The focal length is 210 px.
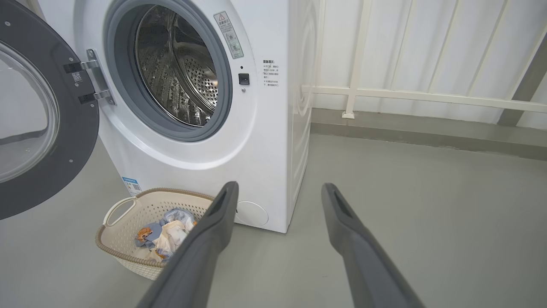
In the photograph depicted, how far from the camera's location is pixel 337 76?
1.16m

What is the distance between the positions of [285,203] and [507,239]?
665 millimetres

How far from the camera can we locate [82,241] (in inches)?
24.87

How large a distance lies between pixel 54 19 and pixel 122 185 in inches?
23.98

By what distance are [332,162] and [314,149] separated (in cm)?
13.0

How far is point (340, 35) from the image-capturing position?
1054 mm

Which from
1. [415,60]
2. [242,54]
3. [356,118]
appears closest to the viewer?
[242,54]

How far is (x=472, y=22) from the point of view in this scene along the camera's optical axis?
2.830 feet

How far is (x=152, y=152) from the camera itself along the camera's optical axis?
0.60 meters

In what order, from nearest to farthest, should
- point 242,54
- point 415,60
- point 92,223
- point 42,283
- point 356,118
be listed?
point 242,54 → point 42,283 → point 92,223 → point 415,60 → point 356,118

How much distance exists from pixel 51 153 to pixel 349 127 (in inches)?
45.62

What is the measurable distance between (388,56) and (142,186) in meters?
1.21

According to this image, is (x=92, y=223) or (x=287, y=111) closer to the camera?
(x=287, y=111)

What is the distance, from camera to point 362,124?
116.0cm

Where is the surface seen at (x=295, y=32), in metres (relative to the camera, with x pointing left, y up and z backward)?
(-0.043, 0.214, -0.376)

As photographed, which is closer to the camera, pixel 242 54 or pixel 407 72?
pixel 242 54

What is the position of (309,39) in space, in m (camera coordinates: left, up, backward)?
(-0.093, 0.279, -0.523)

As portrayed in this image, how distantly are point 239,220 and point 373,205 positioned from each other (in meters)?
0.46

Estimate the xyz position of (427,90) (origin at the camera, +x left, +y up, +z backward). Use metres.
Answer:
(-0.786, 0.314, -1.052)

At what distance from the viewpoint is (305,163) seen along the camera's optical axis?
0.87m

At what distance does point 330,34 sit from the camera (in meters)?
1.06

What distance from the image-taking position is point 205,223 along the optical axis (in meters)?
0.07

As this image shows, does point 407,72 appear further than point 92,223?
Yes
